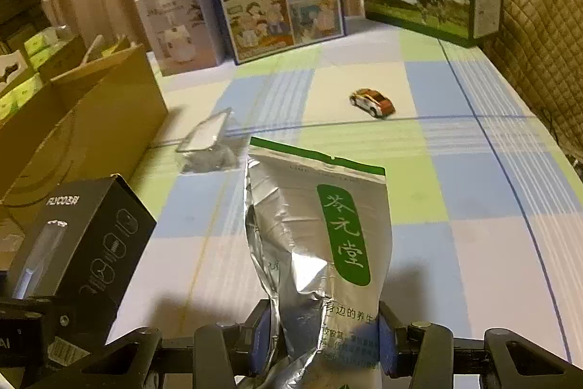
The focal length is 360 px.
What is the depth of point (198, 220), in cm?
35.0
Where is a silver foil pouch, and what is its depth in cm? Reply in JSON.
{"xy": [318, 225], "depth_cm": 13.8}
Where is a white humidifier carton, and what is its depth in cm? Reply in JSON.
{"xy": [178, 14], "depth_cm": 53.8}
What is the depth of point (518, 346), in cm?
7.6
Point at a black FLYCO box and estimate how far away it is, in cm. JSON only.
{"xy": [82, 247], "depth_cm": 15.2}
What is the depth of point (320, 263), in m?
0.125
